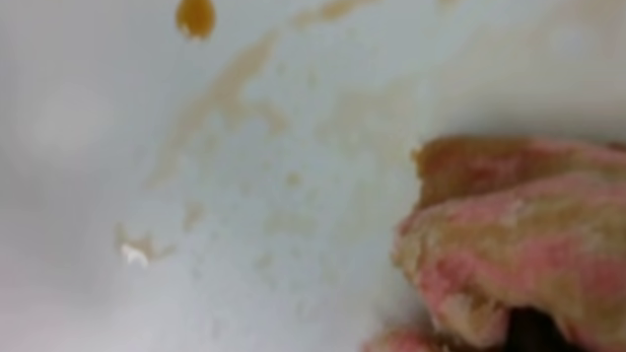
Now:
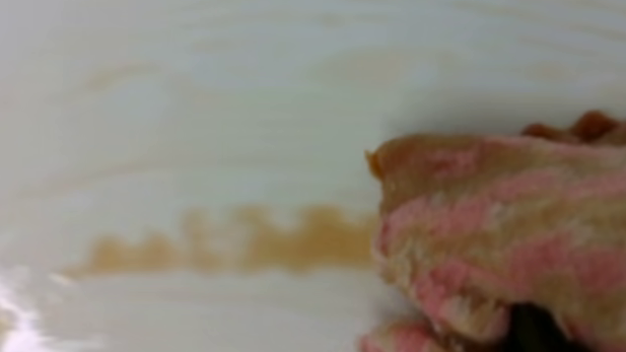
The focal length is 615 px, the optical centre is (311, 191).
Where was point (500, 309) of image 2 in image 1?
moved
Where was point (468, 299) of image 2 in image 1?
moved
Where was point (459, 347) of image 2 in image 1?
moved
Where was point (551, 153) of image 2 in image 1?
moved
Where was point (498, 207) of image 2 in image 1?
moved
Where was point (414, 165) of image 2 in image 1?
moved
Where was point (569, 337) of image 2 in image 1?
on the gripper
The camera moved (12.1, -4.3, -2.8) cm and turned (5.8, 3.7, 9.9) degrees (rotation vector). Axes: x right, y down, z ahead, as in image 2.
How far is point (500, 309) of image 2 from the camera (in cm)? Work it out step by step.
In image 1: it moved, so can't triangulate
Depth ~ 9.4 cm
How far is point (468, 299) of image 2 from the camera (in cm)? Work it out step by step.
In image 1: it moved, so can't triangulate
Depth ~ 9.7 cm
